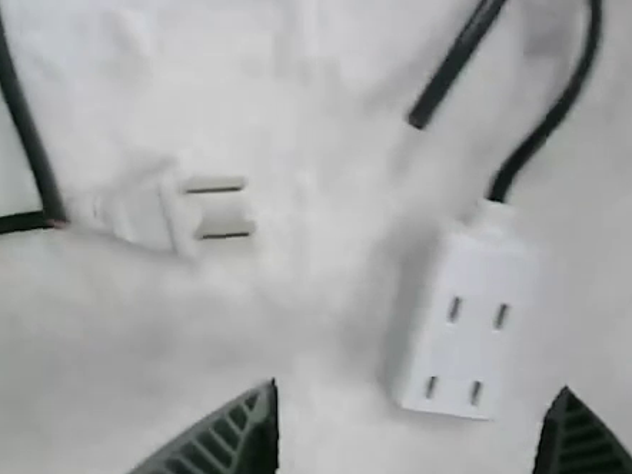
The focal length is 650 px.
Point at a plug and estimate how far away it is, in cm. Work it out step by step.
Pixel: (465, 298)
Edge pixels: (400, 290), (521, 325)
Size in the image = √((521 − 400)² + (325 − 290)²) = 126 px
Physical size ≈ 3.4 cm
Distance = focal length × physical size / size in the image = 650 × 3.4 / 126 = 17.5 cm
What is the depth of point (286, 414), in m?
0.182
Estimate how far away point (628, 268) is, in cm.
16.4
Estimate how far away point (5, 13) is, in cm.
13.8
